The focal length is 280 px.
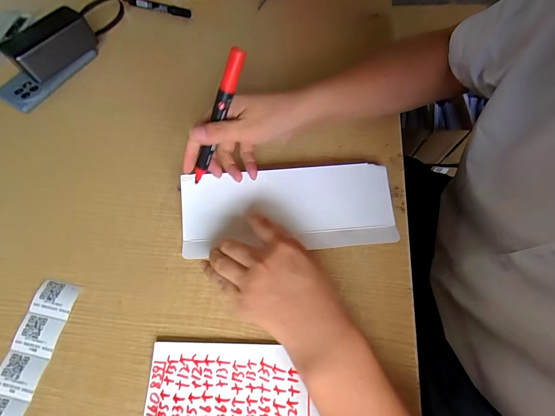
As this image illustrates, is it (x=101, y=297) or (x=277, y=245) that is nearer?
(x=277, y=245)

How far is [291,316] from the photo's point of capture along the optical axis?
0.260 m

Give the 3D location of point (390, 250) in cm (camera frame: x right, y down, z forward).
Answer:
(14.9, 5.6, 36.4)

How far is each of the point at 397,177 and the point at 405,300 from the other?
0.570 ft

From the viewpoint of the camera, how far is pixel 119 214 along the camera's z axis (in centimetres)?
38.6

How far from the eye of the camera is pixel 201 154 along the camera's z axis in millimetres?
325

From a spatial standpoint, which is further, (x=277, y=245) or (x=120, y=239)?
(x=120, y=239)

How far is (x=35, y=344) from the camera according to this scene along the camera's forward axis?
32.3 cm

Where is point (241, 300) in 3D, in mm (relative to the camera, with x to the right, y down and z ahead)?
(-36, 94, 281)

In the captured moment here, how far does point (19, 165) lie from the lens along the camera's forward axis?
17.02 inches

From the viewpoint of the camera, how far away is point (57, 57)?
456 millimetres

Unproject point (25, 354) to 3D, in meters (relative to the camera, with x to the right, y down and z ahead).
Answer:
(-0.293, 0.170, 0.320)

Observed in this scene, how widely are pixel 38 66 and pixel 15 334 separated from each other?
0.401 meters

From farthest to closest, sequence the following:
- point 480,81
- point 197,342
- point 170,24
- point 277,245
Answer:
1. point 170,24
2. point 480,81
3. point 197,342
4. point 277,245

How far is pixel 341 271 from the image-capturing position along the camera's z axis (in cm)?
35.5

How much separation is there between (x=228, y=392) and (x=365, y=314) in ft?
0.593

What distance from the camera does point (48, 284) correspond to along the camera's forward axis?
34.8 centimetres

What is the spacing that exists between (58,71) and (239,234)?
429mm

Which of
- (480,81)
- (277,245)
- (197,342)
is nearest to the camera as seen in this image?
(277,245)

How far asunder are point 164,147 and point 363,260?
13.38 inches

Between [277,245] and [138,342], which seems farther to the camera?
[138,342]

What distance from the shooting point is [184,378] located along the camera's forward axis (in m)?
0.311

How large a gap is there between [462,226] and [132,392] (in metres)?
0.483
